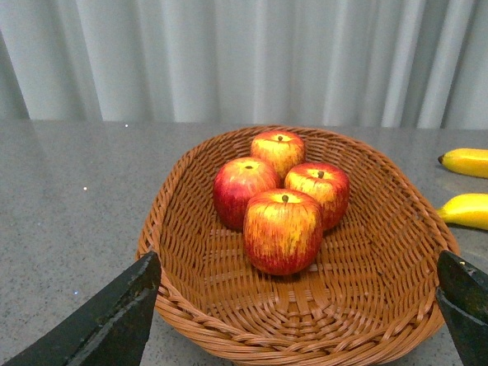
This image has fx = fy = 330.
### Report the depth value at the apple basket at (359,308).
Roughly 25.2 centimetres from the viewpoint.

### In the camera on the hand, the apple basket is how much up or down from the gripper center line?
Offset is 13.7 centimetres down.

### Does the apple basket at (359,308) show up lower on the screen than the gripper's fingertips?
Yes.

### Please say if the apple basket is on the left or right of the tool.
From what I can see, right.

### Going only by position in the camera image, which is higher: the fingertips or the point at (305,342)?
The fingertips are higher in the camera image.

